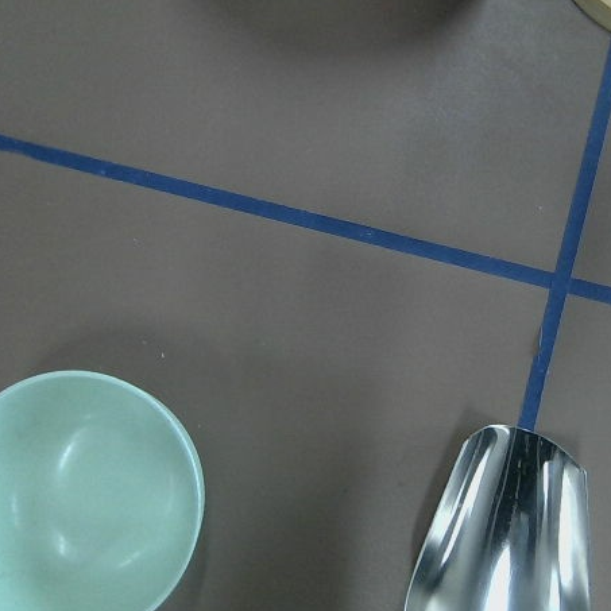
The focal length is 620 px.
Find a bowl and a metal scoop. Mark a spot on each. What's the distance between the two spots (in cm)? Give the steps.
Bowl: at (77, 488), depth ≈ 36.9 cm
Metal scoop: at (503, 561), depth ≈ 33.6 cm
Gap across the image ≈ 24.8 cm
Depth gap = 36.9 − 33.6 = 3.3 cm
Straight-line distance = √(gap across the image² + depth gap²) = √(24.8² + 3.3²) = 25.0 cm
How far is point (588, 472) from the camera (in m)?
0.366
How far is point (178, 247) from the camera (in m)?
0.380
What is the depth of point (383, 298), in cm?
37.5
